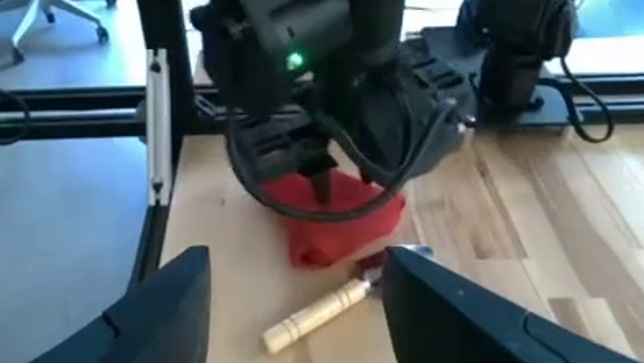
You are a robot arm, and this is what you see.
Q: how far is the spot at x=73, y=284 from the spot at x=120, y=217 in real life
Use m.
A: roughly 0.263 metres
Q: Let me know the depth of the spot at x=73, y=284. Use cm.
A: roughly 138.2 centimetres
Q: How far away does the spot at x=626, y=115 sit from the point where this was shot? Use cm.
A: roughly 62.1 centimetres
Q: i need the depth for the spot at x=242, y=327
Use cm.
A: roughly 40.9 centimetres
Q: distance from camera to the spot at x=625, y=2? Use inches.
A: roughly 110.2 inches
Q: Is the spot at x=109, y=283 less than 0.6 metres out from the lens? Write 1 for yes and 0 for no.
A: 0
